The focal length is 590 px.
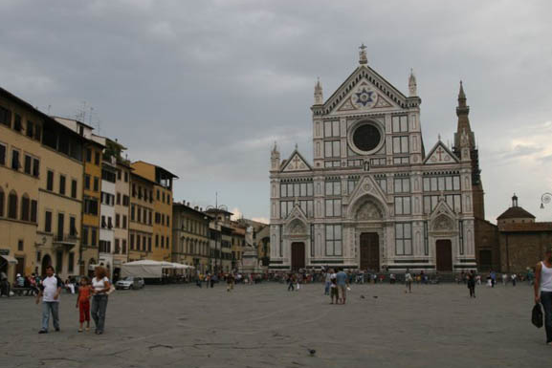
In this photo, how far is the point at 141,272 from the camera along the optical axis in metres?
43.5

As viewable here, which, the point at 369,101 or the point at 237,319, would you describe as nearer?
the point at 237,319

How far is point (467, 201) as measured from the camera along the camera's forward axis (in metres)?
62.2

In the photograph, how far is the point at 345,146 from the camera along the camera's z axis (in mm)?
67254

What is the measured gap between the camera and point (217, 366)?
27.4 feet

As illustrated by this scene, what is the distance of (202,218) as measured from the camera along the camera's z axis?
3020 inches

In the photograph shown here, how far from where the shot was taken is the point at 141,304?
2382cm

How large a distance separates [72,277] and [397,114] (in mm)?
40814

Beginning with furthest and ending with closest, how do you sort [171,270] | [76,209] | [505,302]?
[171,270], [76,209], [505,302]

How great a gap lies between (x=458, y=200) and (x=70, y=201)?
129 feet

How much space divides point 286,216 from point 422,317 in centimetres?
5070

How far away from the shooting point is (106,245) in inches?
1918

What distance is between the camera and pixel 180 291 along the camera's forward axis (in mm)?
39694

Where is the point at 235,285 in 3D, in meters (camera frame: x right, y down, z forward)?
(-3.75, 9.47, 55.17)

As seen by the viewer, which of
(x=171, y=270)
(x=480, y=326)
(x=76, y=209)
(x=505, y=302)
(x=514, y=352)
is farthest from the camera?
(x=171, y=270)

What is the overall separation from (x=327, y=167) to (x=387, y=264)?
495 inches

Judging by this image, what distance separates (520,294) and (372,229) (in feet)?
102

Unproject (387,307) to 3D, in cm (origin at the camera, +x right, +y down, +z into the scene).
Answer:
(414, 458, 2213)

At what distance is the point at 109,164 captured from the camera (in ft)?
161

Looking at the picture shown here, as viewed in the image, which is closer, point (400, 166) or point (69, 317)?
point (69, 317)

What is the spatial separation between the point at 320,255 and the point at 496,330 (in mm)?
52151

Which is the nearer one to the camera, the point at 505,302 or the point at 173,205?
the point at 505,302

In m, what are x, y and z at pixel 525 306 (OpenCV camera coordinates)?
(9.61, 4.73, 23.23)
